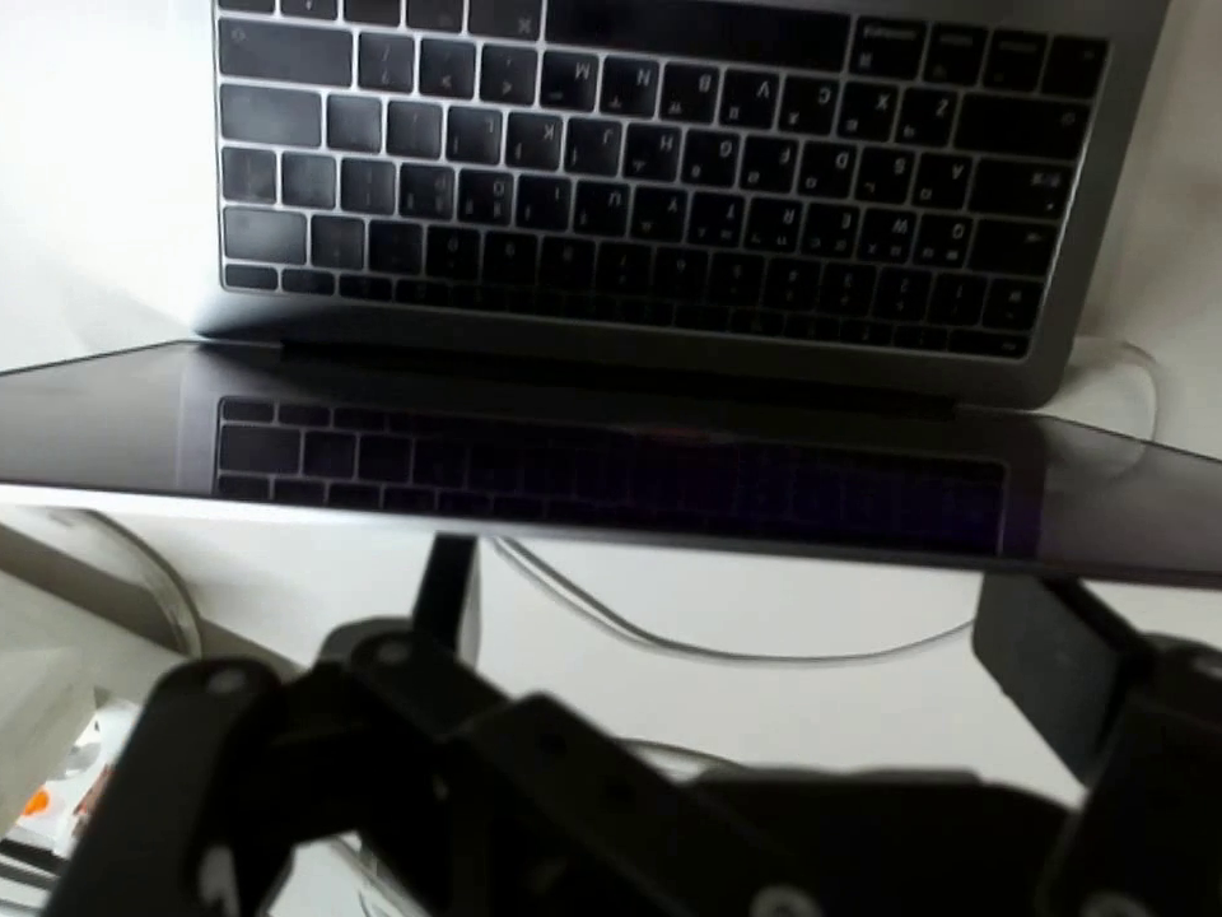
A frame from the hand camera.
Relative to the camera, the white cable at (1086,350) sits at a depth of 33.3 centimeters.
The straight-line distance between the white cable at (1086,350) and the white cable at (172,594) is 34.9 centimeters.
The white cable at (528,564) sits 35.9 centimeters from the camera.
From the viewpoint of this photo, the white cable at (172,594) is 35.8 centimeters away.
